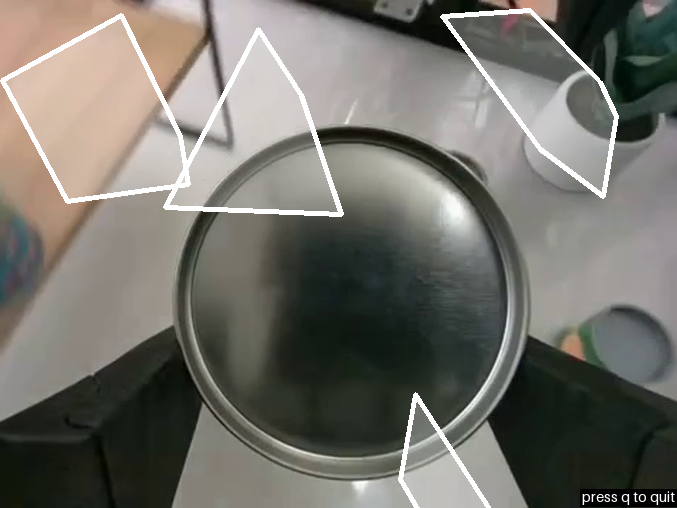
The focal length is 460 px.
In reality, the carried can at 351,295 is 2.7in wide.
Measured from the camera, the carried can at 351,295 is 3.6in away.
